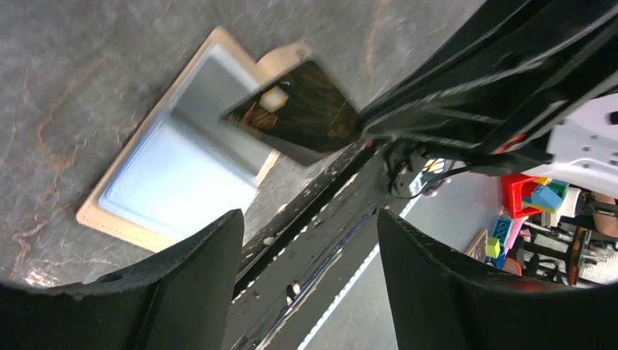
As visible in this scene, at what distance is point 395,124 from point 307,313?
0.252 metres

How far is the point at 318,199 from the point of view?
0.343 meters

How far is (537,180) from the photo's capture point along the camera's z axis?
0.706 metres

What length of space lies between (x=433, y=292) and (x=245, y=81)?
0.216m

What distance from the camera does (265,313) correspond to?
30.8 centimetres

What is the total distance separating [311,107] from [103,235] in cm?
15.9

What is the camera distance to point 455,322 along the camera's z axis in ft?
0.220

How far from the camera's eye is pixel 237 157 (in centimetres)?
25.0

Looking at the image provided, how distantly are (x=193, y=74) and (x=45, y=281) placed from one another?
0.511ft

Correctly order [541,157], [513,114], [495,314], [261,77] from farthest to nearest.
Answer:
[541,157]
[261,77]
[513,114]
[495,314]

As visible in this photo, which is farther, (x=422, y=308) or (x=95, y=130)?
(x=95, y=130)

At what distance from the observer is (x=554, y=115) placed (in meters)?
0.167

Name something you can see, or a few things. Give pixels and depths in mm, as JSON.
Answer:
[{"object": "holder", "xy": [183, 156], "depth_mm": 220}, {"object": "dark card", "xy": [299, 102], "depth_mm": 147}]

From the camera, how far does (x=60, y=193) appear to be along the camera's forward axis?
18.2 centimetres

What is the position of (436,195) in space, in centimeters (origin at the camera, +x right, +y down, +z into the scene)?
(20.0, 3.0, 51.8)

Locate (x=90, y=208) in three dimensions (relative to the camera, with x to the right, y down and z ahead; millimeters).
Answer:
(-137, 20, 192)

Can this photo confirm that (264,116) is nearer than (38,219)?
Yes

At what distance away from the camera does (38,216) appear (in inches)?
6.97
